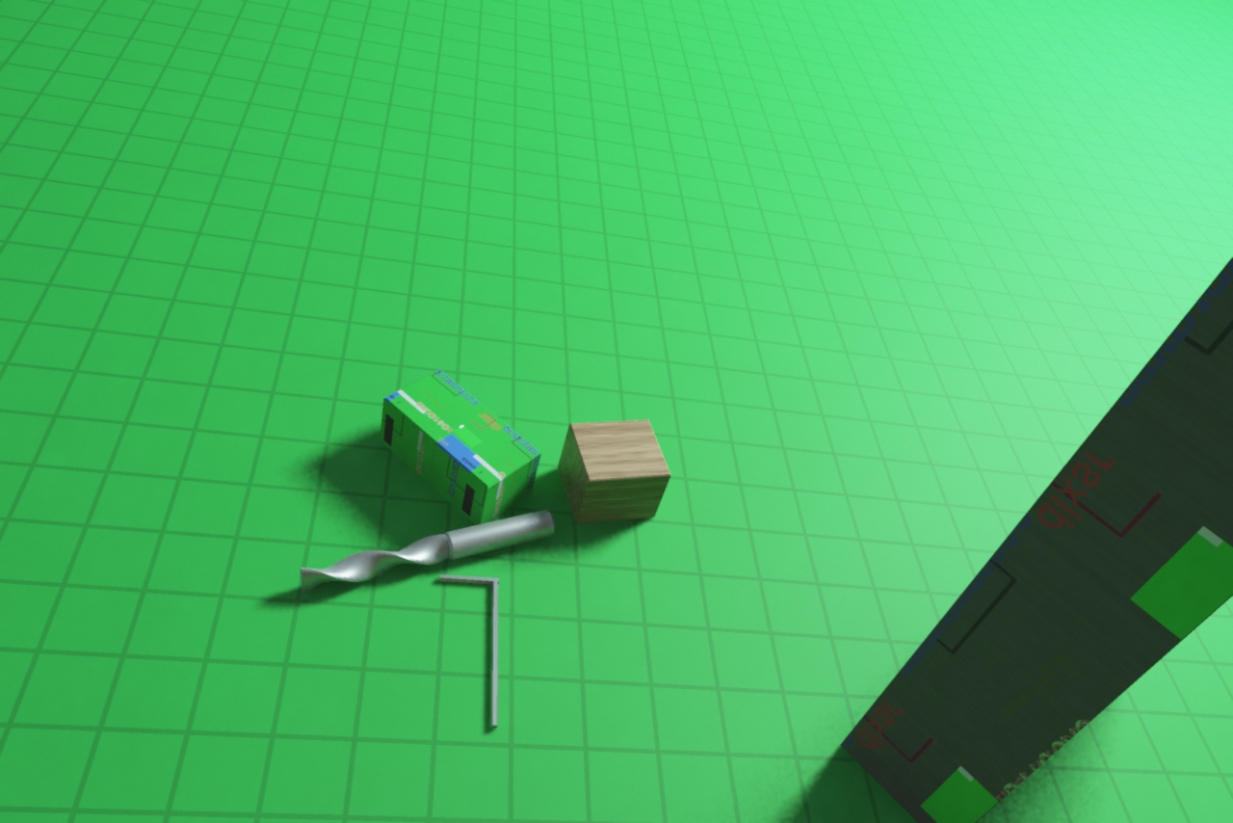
- I'd like to know which is nearer the camera: the block near [613, 470] or the spot at [1122, 601].
- The spot at [1122, 601].
- What is the depth value of the box near [459, 446]?
- 43.8 cm.
- How far does the camera sit from the hex key near [494, 635]?
- 40.6 cm.
- What's the camera's distance to the spot at [957, 736]?
- 36.0 cm.
- please estimate depth for the spot at [560, 265]
- 59.8 cm.
- Work out how far the spot at [977, 795] is from the camera's viewpoint.
- 36.3 cm.
- What is the distance between the camera and the spot at [375, 689]?
- 38.1 cm.
